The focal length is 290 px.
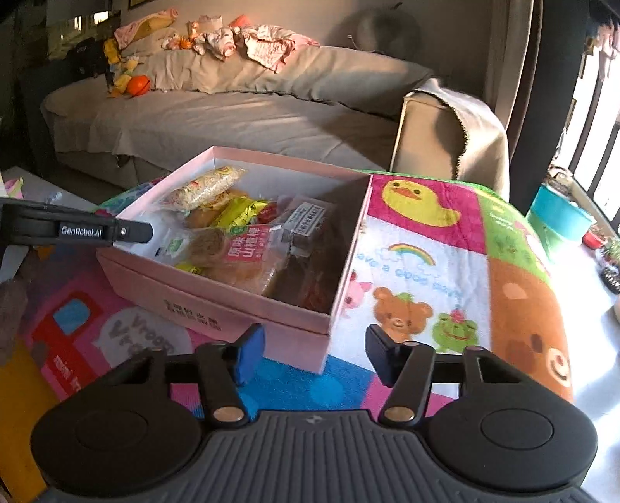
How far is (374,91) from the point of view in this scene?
1058mm

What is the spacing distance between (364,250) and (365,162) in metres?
0.476

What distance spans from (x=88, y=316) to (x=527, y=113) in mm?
1236

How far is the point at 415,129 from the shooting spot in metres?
0.586

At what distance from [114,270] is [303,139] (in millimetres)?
689

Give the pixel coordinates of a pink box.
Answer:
[248,309]

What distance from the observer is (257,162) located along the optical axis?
318 millimetres

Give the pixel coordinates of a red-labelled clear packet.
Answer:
(232, 252)

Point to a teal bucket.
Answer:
(561, 216)

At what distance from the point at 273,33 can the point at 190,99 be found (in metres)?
0.521

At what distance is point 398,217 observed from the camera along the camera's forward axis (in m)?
0.365

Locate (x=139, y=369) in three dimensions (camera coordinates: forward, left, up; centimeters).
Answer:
(7.3, 5.4, -3.3)

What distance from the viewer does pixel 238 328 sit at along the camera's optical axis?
0.177m

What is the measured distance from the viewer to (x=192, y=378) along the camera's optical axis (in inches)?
3.20

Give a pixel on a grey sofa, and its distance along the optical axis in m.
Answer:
(232, 112), 0.924 m

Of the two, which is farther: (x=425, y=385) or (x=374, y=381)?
(x=374, y=381)

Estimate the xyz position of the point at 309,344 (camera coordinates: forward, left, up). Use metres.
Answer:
(0.166, 0.003, -0.049)

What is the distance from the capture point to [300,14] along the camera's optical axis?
1116mm

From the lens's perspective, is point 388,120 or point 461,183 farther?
point 388,120

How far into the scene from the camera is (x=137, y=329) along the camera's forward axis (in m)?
0.203

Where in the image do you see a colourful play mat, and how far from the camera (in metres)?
(419,240), 0.332 metres

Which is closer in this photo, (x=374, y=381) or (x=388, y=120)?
(x=374, y=381)
